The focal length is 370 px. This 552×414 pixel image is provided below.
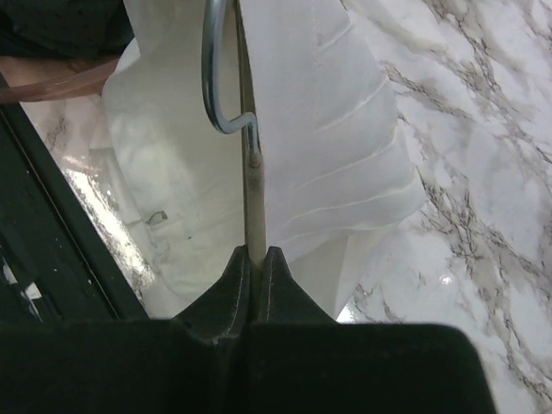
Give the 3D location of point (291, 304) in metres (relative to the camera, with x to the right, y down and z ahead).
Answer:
(0.004, 0.023, 0.088)

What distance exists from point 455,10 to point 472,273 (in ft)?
1.078

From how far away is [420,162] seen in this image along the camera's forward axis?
1.380ft

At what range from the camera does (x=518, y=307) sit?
39.5 cm

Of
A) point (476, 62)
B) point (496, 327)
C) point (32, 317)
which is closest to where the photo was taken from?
point (32, 317)

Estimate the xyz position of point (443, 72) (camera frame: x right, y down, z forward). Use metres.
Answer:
(0.204, -0.163, 0.445)

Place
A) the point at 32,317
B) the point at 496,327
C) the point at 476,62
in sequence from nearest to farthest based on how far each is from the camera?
the point at 32,317
the point at 496,327
the point at 476,62

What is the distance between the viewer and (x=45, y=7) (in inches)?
12.89

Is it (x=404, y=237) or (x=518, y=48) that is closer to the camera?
(x=404, y=237)

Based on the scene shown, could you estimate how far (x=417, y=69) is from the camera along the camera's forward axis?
444 mm

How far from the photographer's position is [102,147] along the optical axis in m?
0.400

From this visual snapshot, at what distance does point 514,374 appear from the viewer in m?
0.381

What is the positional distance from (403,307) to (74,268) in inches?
13.57

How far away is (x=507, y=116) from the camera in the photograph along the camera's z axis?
439 millimetres

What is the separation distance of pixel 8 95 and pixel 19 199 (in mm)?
131

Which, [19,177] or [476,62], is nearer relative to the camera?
[19,177]

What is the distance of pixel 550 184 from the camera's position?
0.425 meters

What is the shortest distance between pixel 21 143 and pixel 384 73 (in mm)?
419

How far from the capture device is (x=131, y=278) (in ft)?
1.237

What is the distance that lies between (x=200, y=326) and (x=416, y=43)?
47.7cm

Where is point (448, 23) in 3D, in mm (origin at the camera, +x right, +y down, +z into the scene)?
(217, -231, 459)

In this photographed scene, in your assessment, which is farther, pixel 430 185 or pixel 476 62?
pixel 476 62

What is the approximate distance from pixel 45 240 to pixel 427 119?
0.443 metres
